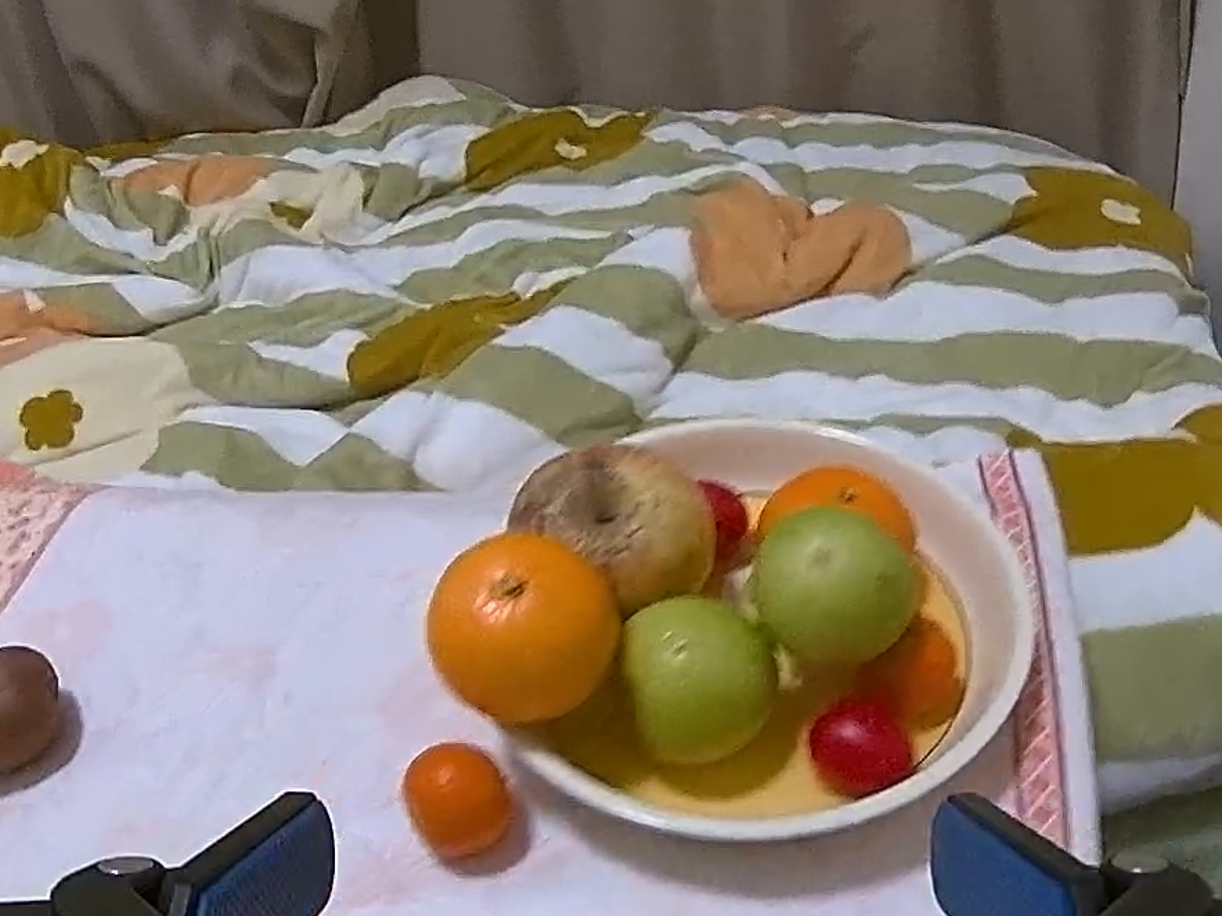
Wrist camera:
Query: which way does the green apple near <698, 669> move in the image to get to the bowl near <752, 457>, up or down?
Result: Up
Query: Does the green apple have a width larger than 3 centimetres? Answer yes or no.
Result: Yes
